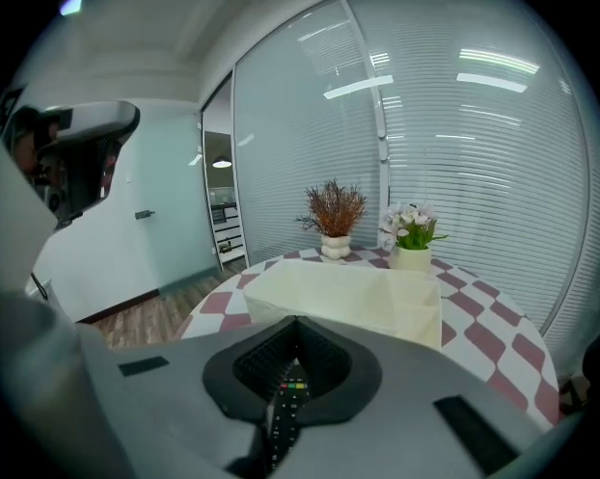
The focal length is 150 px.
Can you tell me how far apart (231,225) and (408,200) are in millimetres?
2477

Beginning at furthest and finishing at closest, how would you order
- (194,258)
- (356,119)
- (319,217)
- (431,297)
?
1. (194,258)
2. (356,119)
3. (319,217)
4. (431,297)

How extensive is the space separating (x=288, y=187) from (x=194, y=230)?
1.50m

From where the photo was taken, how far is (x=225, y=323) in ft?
0.78

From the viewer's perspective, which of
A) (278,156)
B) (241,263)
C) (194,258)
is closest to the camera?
(278,156)

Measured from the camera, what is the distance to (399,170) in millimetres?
476

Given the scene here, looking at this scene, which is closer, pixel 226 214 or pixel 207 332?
pixel 207 332

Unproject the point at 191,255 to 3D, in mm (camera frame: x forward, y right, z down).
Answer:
(1602, -1380, 204)

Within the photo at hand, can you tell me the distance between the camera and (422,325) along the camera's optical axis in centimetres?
13.6

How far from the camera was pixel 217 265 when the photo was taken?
6.304 ft

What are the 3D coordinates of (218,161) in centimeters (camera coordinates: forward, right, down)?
(212.0, -137.4, -132.8)

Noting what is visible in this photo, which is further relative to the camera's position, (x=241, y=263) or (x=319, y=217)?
(x=241, y=263)

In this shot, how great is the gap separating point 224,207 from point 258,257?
4.709ft

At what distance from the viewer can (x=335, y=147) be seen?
1.989ft

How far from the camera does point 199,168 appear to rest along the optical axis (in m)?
1.54

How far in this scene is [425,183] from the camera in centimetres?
43.0

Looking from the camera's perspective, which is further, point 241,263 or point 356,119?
point 241,263

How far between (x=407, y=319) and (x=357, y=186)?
22.76 inches

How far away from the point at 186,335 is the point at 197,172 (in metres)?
2.01

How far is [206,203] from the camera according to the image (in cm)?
170.0

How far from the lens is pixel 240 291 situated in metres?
0.34

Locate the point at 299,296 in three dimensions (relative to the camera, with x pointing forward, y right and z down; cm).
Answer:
(25.9, -0.1, 10.5)

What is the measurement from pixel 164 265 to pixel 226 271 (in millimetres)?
845
